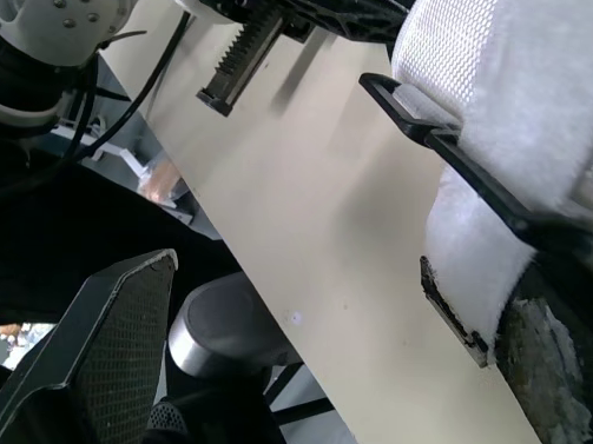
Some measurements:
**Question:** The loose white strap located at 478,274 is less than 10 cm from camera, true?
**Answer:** Yep

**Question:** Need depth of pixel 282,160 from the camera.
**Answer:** About 21.3 cm

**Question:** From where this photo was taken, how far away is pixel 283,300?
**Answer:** About 19.3 cm

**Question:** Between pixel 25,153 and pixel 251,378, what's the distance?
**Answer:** About 24.4 cm

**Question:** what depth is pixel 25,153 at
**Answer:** About 28.2 cm

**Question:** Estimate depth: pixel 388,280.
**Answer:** About 16.3 cm

